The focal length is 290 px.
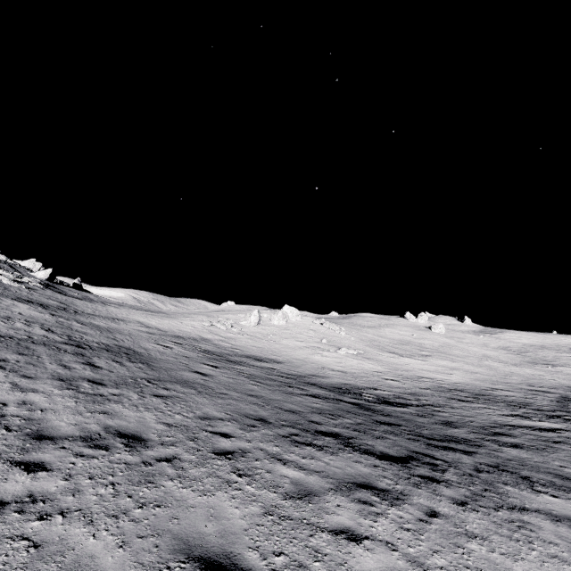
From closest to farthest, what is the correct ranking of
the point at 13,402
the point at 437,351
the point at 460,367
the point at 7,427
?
the point at 7,427
the point at 13,402
the point at 460,367
the point at 437,351

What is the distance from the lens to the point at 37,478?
495cm

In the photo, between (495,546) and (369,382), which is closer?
(495,546)

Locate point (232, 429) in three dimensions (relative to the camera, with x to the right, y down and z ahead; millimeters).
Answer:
(-1580, 4290, 8500)

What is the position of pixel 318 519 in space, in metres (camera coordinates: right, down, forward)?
(0.62, 4.34, 5.29)

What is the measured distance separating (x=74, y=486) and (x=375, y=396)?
56.4 feet

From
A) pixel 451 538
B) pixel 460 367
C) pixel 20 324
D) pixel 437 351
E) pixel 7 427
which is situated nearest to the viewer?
pixel 451 538

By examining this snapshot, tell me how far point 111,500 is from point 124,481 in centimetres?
53

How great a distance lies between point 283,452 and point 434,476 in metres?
4.39

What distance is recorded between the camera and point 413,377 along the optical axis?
93.9 feet

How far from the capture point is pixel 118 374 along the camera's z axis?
11.5 metres

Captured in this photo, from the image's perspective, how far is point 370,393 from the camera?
1972 cm

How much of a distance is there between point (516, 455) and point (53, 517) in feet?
48.9

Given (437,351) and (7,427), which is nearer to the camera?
(7,427)

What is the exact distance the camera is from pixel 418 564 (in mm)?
4680

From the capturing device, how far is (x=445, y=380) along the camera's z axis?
1164 inches

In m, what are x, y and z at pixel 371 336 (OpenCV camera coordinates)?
(15.24, 9.08, 50.53)

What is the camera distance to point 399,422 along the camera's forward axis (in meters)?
13.3

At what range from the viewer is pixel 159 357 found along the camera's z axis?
54.9 feet

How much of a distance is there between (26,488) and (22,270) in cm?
5008

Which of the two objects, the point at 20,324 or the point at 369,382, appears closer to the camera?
the point at 20,324

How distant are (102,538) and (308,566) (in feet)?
9.84

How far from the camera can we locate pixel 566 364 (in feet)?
170
